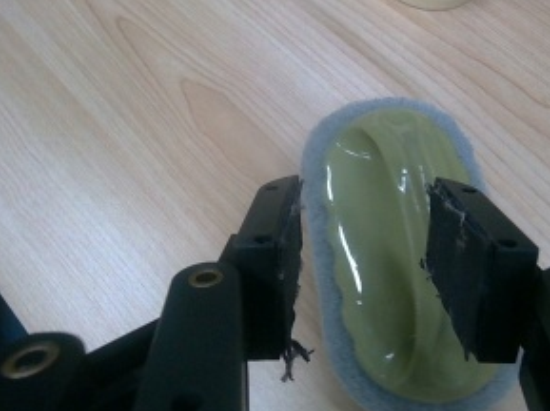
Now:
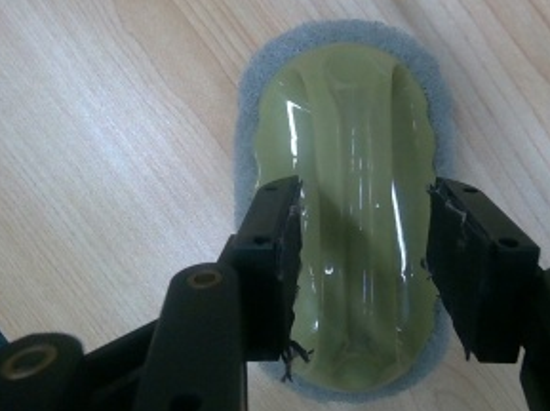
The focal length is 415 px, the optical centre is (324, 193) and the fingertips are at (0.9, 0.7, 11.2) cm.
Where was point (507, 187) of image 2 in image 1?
[531, 215]
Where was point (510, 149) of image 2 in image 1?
[525, 185]
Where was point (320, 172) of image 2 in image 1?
[376, 209]
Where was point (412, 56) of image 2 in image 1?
[434, 116]
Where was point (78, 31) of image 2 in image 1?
[162, 135]
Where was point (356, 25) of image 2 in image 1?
[388, 101]
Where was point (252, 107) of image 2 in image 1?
[316, 167]
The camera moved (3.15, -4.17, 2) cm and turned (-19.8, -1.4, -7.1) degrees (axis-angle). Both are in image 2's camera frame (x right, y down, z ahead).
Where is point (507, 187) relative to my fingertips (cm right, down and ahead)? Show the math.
Match in image 1: (531, 215)
Lens distortion: small
Corrected for the turn = (531, 215) rotated by (19.8, 1.4, 7.1) degrees = (555, 96)
Parallax in y = 96 - 187 = -91 px
Pixels from centre = 96 - 193 = -97 px
Depth = (focal length * move down - pixels from centre * move ahead) / parallax = (415 * (-4.17) - (-97) * 2) / (-91) = (-1730.55 - (-194)) / (-91) = -1536.55 / (-91) = 16.9 cm
Right of the camera = (x - centre x) * depth / focal length = (507 - 324) * 16.9 / 415 = 7.5 cm
Down from the camera = (y - centre y) * depth / focal length = (187 - 193) * 16.9 / 415 = -0.2 cm
From the fingertips = (right, down, depth) - fingertips = (7.5, -0.2, 16.9) - (0.9, 0.7, 11.2) = (6.6, -0.9, 5.7) cm
Between the fingers? no
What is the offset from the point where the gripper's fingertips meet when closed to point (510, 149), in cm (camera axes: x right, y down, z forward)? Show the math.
Match in image 1: (525, 185)
Lens distortion: small
Corrected for the turn = (525, 185) rotated by (19.8, 1.4, 7.1) degrees = (559, 62)
Parallax in y = 62 - 149 = -87 px
Pixels from centre = 62 - 193 = -131 px
Depth = (focal length * move down - pixels from centre * move ahead) / parallax = (415 * (-4.17) - (-131) * 2) / (-87) = (-1730.55 - (-262)) / (-87) = -1468.55 / (-87) = 16.9 cm
Right of the camera = (x - centre x) * depth / focal length = (510 - 324) * 16.9 / 415 = 7.6 cm
Down from the camera = (y - centre y) * depth / focal length = (149 - 193) * 16.9 / 415 = -1.8 cm
From the fingertips = (right, down, depth) - fingertips = (7.6, -1.8, 16.9) - (0.9, 0.7, 11.2) = (6.7, -2.5, 5.7) cm
Between the fingers? no
